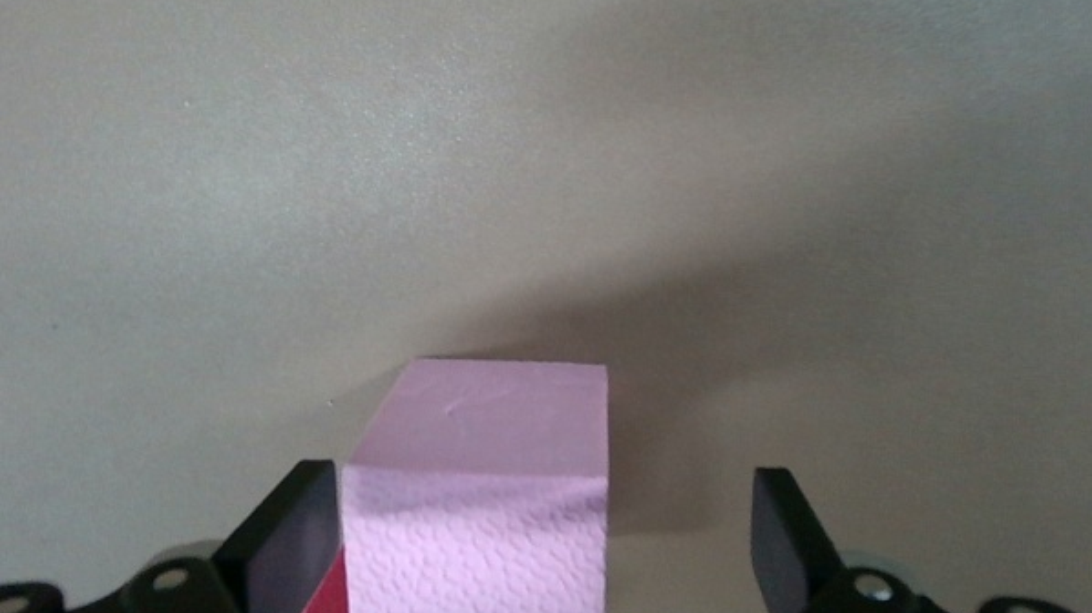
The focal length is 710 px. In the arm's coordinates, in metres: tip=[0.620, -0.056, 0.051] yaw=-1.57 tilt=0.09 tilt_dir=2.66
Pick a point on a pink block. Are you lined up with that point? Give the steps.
Pink block: at (477, 475)
Spot straight below the gripper: (545, 503)
Gap right in the image ≈ -0.014 m
Gap up in the image ≈ 0.010 m
Image right, in the arm's axes = (cos(yaw), sin(yaw)) = (cos(-1.57), sin(-1.57)) = (0.001, -1.000)
Image up, in the arm's axes = (-sin(yaw), cos(yaw)) = (1.000, 0.001)
Move = gap right × image right + gap up × image up = -0.014 × (0.001, -1.000) + 0.010 × (1.000, 0.001) = (0.010, 0.014) m
Goal = tip + move = (0.620, -0.056) + (0.010, 0.014) = (0.630, -0.042) m
Distance to move = √(0.010² + 0.014²) = 0.017 m
Lined up (within 0.02 m)? 0.017 < 0.02, so yes
